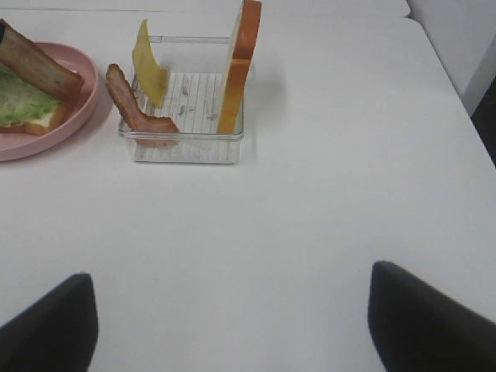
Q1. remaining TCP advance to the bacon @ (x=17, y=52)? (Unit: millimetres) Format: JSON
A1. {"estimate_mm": 382}

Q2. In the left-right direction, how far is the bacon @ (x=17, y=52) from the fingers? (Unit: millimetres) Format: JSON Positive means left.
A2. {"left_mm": 217}

